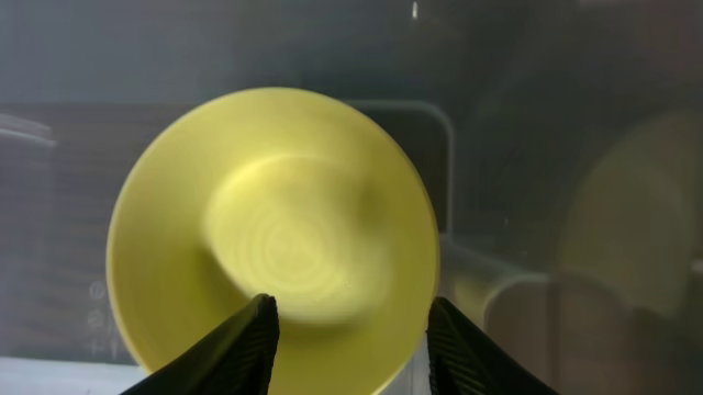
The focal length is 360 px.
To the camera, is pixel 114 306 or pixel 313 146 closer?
pixel 114 306

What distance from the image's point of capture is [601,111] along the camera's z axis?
18.0 centimetres

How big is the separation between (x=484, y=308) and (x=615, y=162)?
0.098 meters

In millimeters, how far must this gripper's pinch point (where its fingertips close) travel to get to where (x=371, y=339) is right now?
53

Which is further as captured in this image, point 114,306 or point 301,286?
point 301,286

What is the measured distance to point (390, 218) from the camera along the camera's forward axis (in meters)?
0.148

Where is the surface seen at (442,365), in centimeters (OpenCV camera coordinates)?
(2.2, 4.0, 8.3)

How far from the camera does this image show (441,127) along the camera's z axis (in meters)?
0.187

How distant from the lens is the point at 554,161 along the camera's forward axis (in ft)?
0.590

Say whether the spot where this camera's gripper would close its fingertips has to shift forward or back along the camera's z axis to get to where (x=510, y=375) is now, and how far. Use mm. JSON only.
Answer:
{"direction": "back", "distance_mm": 37}

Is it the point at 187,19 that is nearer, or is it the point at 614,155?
the point at 614,155

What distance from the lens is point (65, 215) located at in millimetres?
198

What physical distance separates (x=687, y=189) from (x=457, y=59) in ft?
0.423

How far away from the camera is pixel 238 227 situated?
16.9 cm

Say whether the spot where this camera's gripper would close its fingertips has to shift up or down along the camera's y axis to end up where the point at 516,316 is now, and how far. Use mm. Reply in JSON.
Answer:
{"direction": "down", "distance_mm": 24}

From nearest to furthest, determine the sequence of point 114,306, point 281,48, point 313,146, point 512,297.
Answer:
point 114,306 < point 313,146 < point 512,297 < point 281,48

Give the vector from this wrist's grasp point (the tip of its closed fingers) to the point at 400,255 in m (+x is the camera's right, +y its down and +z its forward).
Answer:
(0.022, -0.011, 0.052)

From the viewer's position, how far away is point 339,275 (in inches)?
6.48

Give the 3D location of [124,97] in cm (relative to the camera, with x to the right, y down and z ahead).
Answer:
(-12.7, -5.6, 20.1)

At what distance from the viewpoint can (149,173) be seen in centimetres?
13.1

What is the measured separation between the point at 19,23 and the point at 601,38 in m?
0.333

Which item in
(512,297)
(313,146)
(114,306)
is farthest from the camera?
(512,297)

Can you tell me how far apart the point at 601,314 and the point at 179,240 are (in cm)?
19.9

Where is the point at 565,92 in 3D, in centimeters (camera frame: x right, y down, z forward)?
(11.2, -5.4, 18.3)

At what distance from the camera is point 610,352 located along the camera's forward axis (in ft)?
0.550

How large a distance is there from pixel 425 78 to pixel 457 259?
0.317 feet

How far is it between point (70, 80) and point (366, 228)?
0.193m
